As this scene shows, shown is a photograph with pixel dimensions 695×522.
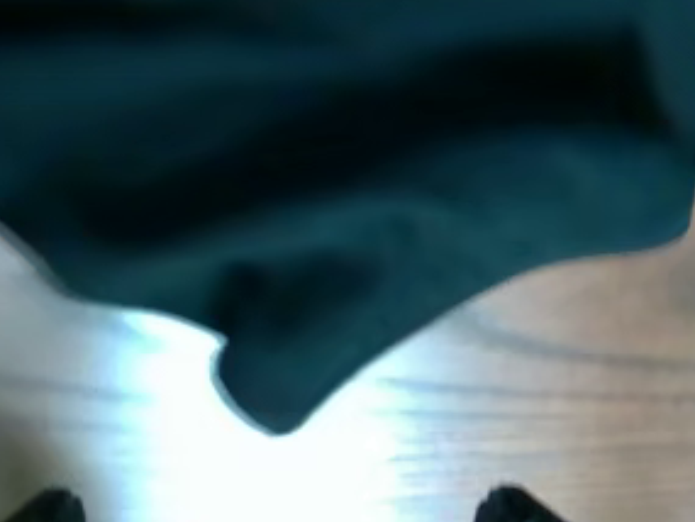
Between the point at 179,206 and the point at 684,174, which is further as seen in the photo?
the point at 684,174

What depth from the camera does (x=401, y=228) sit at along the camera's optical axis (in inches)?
9.57

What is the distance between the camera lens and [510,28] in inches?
8.89

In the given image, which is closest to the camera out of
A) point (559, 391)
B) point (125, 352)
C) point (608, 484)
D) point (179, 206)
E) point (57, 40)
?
point (57, 40)

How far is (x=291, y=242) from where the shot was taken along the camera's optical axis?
0.236 m

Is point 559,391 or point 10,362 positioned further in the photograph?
point 559,391

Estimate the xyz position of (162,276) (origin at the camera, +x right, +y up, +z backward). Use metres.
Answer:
(-0.056, -0.005, -0.234)

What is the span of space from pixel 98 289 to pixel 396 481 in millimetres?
134

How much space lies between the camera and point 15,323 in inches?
9.31

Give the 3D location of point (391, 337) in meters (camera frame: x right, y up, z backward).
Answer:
(0.014, -0.025, -0.263)

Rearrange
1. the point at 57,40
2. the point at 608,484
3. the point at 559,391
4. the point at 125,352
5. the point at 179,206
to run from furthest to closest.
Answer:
1. the point at 608,484
2. the point at 559,391
3. the point at 125,352
4. the point at 179,206
5. the point at 57,40

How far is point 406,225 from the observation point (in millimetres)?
243

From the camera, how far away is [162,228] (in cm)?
22.8

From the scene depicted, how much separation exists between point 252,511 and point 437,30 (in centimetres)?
18.0

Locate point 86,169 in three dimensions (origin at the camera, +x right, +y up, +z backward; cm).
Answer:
(-7.4, 2.6, -21.8)

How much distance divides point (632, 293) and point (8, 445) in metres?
0.217

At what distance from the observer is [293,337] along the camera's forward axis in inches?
9.87

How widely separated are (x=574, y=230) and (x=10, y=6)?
17.7 centimetres

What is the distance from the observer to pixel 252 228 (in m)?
0.230

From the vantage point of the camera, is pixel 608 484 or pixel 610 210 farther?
pixel 608 484

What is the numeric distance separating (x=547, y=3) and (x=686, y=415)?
0.562 ft

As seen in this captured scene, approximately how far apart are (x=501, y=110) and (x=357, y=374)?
3.89 inches

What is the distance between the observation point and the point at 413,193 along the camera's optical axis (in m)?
0.236
